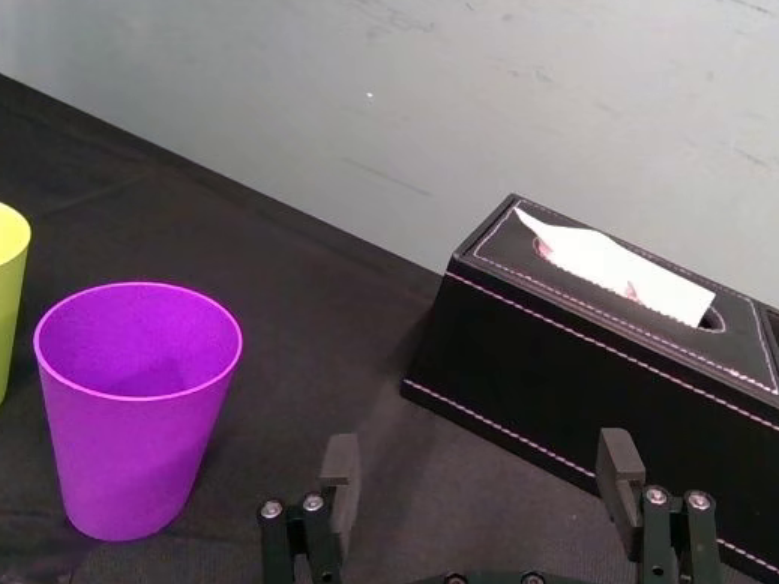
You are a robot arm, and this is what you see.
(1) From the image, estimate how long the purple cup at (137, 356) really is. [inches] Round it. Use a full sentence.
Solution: Lengthwise, the purple cup at (137, 356) comes in at around 4 in.
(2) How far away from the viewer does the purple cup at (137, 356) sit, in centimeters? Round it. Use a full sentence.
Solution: The estimated depth of the purple cup at (137, 356) from the camera is 23 cm.
